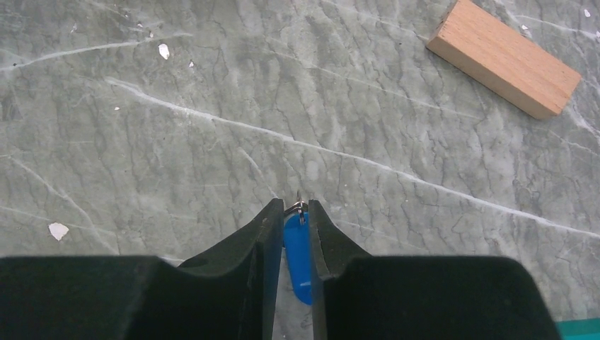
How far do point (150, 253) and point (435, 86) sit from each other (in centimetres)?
17.5

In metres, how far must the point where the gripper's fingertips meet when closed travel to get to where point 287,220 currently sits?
0.013

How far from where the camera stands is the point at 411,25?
16.4 centimetres

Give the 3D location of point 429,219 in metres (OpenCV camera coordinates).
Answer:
(0.067, 0.027, 0.166)

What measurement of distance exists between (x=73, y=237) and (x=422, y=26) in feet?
0.703

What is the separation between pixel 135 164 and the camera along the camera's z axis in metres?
0.157

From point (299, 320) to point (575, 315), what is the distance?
155 millimetres

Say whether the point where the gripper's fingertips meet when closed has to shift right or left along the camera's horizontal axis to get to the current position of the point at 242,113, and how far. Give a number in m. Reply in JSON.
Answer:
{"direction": "left", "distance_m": 0.027}

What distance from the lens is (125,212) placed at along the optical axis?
157 millimetres

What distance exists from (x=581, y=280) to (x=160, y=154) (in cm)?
24.1

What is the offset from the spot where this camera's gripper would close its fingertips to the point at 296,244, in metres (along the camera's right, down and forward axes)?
(0.001, 0.020, 0.007)

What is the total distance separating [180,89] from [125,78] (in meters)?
0.028

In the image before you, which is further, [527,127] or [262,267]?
[527,127]

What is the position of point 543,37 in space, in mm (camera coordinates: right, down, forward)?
(132, -73, 168)

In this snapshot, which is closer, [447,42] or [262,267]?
[262,267]

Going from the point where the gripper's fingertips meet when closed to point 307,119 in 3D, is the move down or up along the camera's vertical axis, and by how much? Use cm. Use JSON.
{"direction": "up", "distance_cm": 4.5}

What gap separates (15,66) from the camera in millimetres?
154

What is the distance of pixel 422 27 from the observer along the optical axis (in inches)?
6.49

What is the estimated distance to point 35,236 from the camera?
15.5cm

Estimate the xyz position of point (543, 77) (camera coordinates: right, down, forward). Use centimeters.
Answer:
(12.0, -4.6, 15.4)

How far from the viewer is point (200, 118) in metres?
0.159

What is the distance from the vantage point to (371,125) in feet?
0.537

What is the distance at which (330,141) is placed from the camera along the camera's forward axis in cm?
16.3

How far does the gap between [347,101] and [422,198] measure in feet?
0.217
